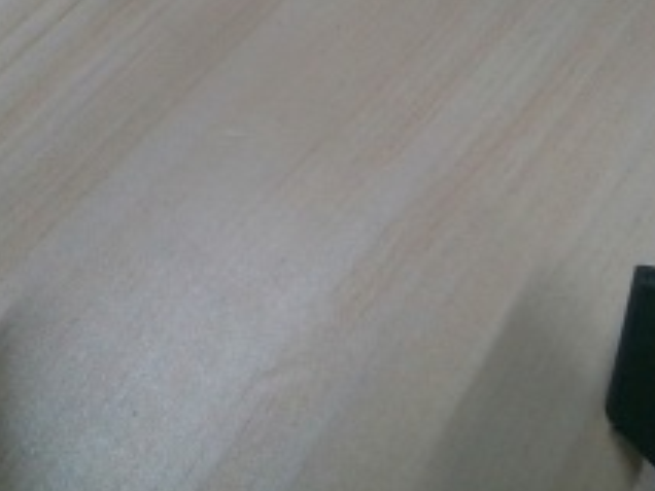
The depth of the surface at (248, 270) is 5.5 inches.
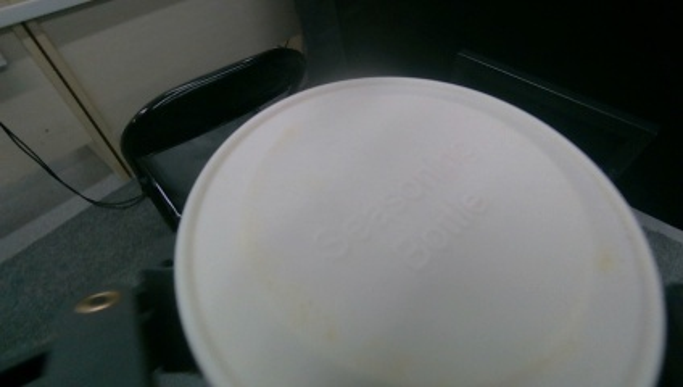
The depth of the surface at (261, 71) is 30.3 inches.
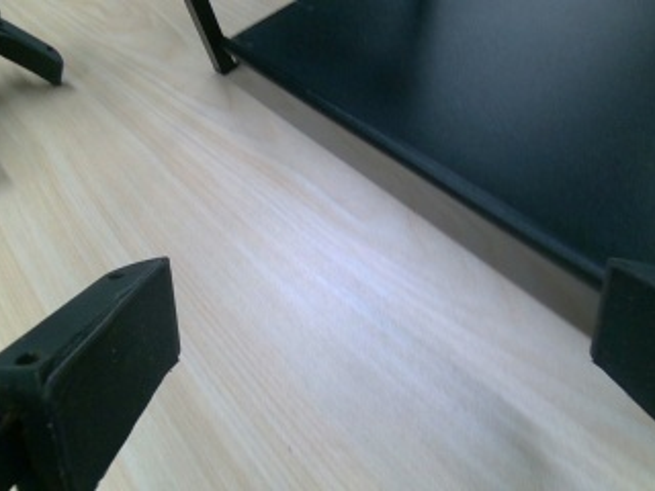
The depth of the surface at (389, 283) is 6.0 inches.
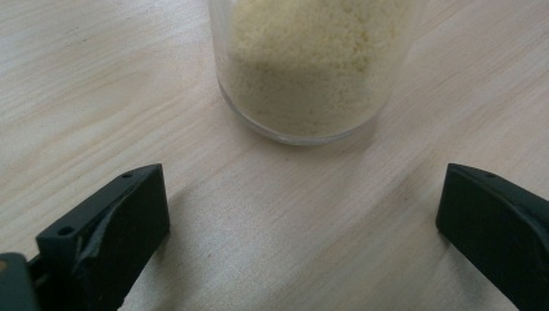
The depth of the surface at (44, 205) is 5.1 inches.
